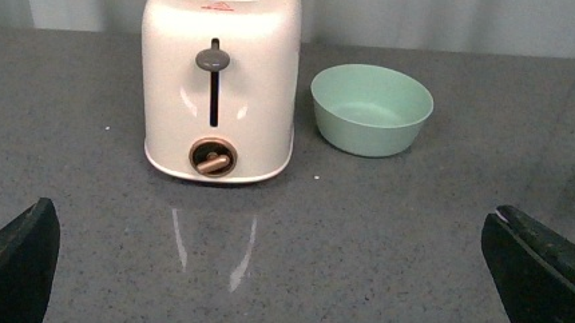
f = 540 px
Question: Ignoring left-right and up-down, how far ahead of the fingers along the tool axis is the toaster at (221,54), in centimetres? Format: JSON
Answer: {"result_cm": 26.5}

